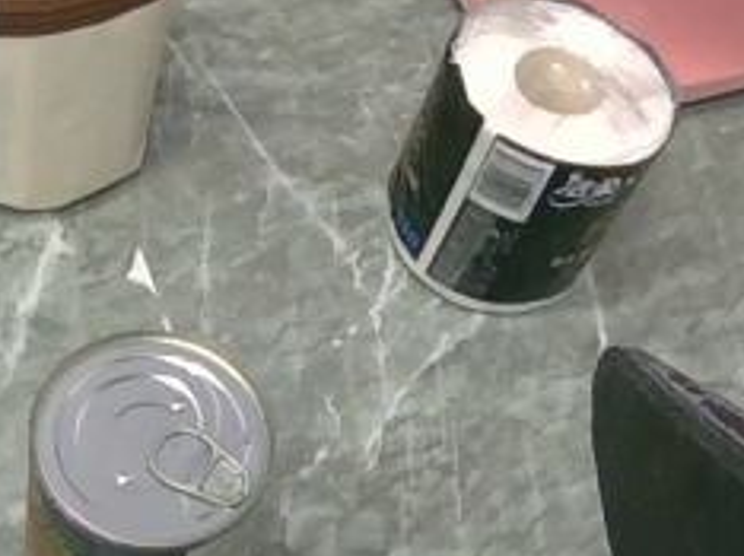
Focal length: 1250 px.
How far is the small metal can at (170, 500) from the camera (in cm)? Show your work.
Real span ≈ 6.9 cm
Edges: (26, 493), (258, 505)
Span in the image = √((258 − 26)² + (505 − 493)²) = 232 px
Depth = focal length × real span / span in the image = 1250 × 6.9 / 232 = 37.2 cm
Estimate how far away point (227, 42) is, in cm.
64.4
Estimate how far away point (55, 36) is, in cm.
48.4
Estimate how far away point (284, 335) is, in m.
0.54
